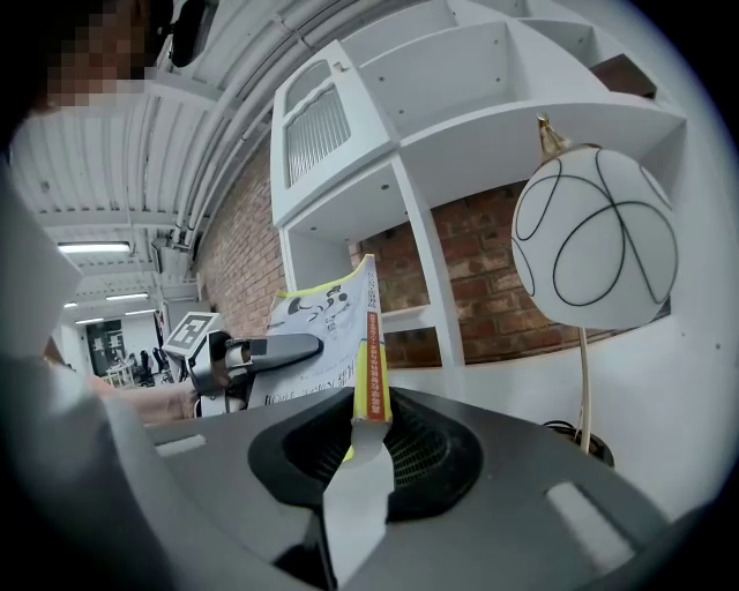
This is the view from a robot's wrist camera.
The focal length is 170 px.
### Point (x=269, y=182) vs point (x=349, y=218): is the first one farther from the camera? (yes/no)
yes

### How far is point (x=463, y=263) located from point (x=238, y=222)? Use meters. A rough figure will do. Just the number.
1.63

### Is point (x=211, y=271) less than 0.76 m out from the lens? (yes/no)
no

